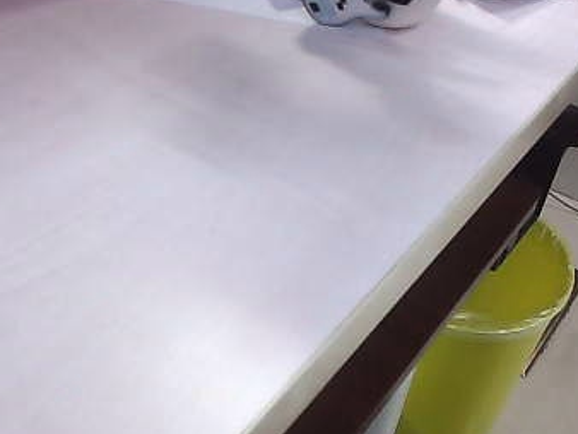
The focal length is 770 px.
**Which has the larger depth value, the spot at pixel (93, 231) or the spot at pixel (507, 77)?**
I'd go with the spot at pixel (507, 77).

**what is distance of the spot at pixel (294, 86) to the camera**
That's 33.1 centimeters.

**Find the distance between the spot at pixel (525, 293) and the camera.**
98.7 centimeters from the camera.

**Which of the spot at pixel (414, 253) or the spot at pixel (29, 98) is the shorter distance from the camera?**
That's the spot at pixel (414, 253).

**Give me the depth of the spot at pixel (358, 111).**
It's roughly 32.0 centimeters from the lens.

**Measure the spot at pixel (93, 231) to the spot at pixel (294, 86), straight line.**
The distance is about 11.7 centimeters.

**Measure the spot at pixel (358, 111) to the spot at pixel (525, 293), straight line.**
Straight line: 73.4 centimeters.

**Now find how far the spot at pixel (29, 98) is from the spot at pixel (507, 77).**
Around 20.1 centimeters.

